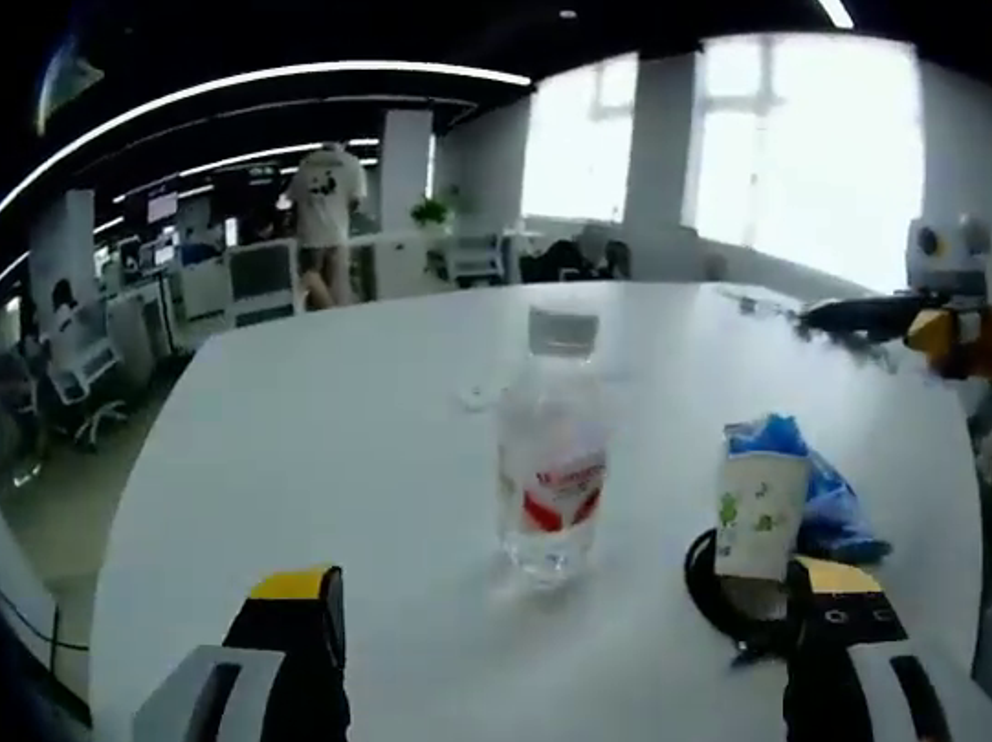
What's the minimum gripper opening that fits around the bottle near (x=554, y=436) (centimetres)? Maybe 5.3 cm.
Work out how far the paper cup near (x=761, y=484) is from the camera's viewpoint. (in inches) About 8.7 in.
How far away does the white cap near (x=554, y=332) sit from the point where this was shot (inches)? 6.6 in, roughly.
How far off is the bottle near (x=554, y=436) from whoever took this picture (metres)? It's about 0.179 m away.
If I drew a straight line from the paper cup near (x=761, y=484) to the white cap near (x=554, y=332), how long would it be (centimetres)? About 16.6 cm, straight-line.
